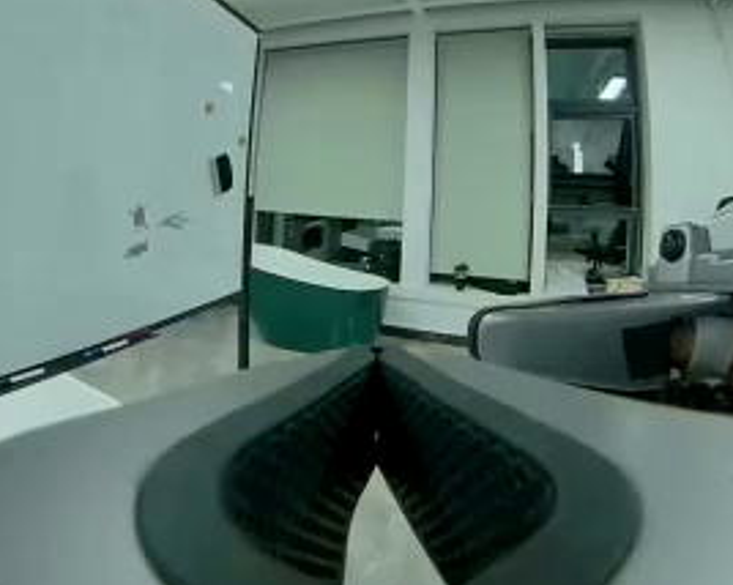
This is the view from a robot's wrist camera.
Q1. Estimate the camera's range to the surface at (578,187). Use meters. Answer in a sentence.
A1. The surface at (578,187) appears at a camera distance of 3.00 m.

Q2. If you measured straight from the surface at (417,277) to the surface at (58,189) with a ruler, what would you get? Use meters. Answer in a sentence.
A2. In the real scene, the surface at (417,277) and the surface at (58,189) are separated by 2.93 m, point to point.

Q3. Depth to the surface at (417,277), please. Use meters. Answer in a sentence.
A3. Along the camera's viewing axis, the surface at (417,277) is 3.39 m out.

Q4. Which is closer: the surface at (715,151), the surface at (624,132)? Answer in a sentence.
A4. Of the surface at (715,151) and the surface at (624,132), the lower depth value goes to the surface at (715,151).

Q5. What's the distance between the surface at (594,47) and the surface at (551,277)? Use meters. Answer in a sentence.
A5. Taking depth into account, the surface at (594,47) and the surface at (551,277) are 1.90 m apart.

